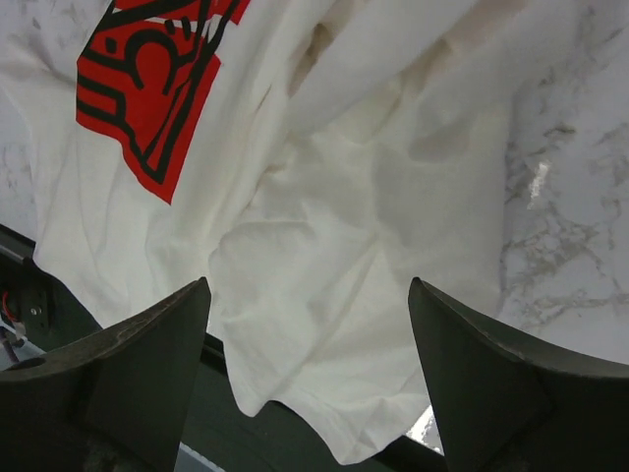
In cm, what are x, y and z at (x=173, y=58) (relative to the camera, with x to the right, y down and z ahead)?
(-8.6, -11.0, 23.5)

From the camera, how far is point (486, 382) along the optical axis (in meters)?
0.084

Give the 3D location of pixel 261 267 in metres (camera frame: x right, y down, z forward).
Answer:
(-0.038, 0.023, 0.286)

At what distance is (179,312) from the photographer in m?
0.116

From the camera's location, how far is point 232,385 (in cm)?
30.7

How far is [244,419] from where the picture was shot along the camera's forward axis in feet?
1.146

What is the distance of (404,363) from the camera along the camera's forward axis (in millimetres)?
265

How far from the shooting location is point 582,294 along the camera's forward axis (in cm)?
20.6

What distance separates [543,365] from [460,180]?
16.1 cm

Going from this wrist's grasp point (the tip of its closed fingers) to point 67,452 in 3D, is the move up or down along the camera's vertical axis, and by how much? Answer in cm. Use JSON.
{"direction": "down", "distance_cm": 1.7}

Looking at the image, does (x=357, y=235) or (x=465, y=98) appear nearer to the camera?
(x=465, y=98)

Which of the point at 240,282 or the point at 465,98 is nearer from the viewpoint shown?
the point at 465,98

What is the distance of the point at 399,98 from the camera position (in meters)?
0.215

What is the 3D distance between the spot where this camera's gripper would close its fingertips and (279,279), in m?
0.140

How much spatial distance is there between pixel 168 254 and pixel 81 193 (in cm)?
9.3

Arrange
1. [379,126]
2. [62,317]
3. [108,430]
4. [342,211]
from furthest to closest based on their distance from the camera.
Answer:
[62,317] → [342,211] → [379,126] → [108,430]

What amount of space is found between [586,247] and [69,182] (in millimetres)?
410

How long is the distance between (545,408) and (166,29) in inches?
10.24

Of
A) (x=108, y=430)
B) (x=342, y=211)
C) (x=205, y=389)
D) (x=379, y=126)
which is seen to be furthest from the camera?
(x=205, y=389)

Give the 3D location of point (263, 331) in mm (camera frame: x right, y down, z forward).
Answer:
(-37, 73, 295)

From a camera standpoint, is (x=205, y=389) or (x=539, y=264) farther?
(x=205, y=389)

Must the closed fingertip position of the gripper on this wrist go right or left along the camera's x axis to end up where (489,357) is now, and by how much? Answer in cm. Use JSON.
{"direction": "right", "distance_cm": 4.0}

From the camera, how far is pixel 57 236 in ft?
1.288

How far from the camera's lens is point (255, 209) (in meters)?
0.256

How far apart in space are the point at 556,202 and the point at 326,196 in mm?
130

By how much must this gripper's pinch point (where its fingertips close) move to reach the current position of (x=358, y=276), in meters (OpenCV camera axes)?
(0.033, 0.006, 0.112)

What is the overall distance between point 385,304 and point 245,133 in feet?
0.469
